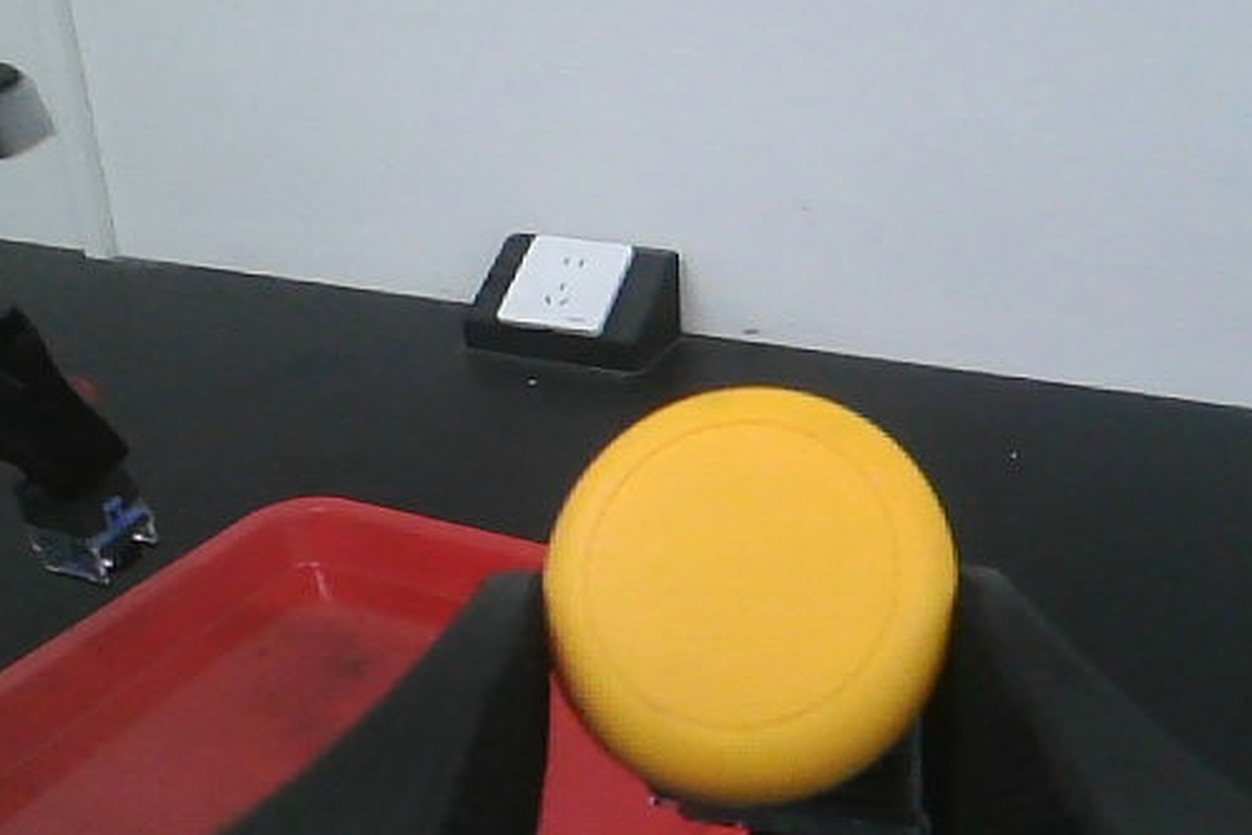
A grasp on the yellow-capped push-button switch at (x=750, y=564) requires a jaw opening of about 3.5 cm.
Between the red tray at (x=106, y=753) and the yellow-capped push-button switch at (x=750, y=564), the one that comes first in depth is the yellow-capped push-button switch.
